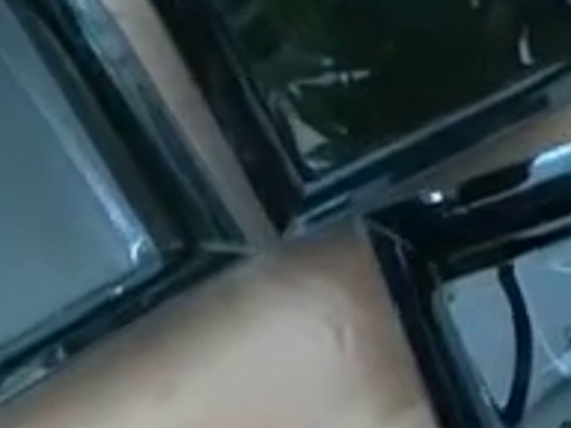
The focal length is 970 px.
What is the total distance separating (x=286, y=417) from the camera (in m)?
0.116

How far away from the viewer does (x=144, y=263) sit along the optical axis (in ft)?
0.384

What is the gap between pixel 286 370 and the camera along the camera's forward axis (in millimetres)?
118

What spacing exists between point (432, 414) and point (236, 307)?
0.092 feet

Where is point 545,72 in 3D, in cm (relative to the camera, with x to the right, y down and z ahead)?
(3.3, -1.8, 12.1)

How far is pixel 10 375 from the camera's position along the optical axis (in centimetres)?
10.8

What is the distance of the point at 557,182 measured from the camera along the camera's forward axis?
4.56 inches

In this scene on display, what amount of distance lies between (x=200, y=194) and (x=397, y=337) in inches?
1.20

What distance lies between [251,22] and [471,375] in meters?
0.052

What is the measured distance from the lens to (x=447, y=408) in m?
0.108

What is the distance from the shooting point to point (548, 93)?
0.118 meters

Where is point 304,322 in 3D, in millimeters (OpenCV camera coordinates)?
(3, 14, 120)

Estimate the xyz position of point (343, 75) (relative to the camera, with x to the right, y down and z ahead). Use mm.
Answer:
(7, -17, 121)

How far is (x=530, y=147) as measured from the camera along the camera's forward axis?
0.414 ft

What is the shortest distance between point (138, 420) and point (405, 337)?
0.034m

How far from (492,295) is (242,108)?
0.038 meters

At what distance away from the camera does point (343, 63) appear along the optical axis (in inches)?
4.79
